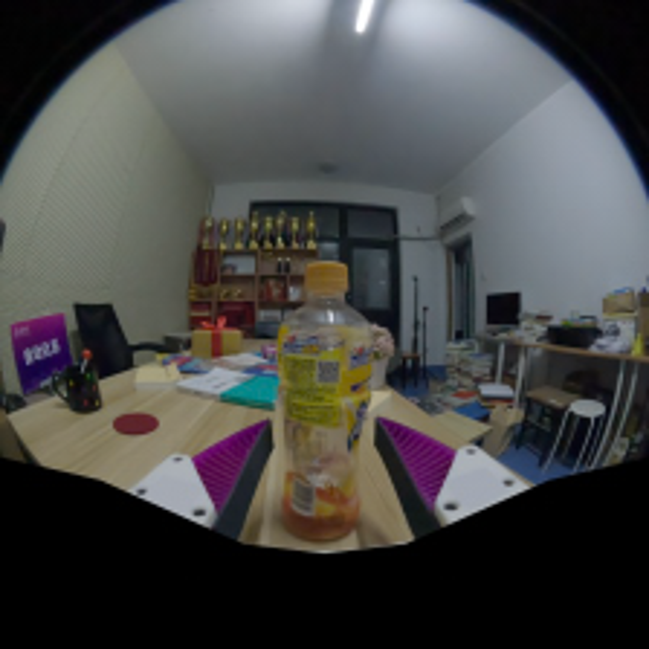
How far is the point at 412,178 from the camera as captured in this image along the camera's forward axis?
10.880 ft

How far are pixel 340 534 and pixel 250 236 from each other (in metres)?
3.669

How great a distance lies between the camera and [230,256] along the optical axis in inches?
132.67

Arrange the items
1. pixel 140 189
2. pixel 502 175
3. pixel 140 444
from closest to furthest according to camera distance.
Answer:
pixel 140 444
pixel 140 189
pixel 502 175

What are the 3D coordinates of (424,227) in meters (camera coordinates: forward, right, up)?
(3.878, 1.700, 1.639)

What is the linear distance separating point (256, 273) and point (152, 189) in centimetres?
180.7

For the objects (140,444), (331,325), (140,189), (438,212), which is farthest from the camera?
(438,212)

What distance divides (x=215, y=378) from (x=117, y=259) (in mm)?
1938

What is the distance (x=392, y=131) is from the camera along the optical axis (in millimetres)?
2230

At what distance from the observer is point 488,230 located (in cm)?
250.6

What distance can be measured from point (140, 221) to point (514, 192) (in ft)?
12.706

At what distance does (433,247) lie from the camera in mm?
3925

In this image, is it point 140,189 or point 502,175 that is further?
point 502,175

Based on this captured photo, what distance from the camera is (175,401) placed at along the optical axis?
45.8 cm

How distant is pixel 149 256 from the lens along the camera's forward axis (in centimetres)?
210.7

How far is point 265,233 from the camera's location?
132.91 inches

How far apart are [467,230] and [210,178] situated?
12.840ft

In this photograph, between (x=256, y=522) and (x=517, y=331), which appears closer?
(x=256, y=522)

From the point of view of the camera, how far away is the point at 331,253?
3773 millimetres

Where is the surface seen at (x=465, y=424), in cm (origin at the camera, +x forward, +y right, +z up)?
(108.7, 72.3, -52.1)

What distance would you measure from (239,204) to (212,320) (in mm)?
1865

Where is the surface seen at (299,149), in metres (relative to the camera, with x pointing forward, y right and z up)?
(2.696, -0.321, 2.247)

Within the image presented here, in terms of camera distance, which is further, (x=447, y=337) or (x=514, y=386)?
(x=447, y=337)
